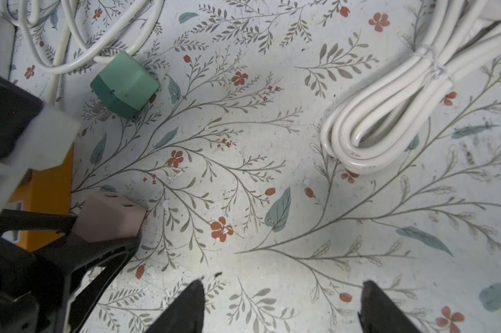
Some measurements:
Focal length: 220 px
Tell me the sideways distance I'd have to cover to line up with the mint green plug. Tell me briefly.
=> Just about 14.7 centimeters left.
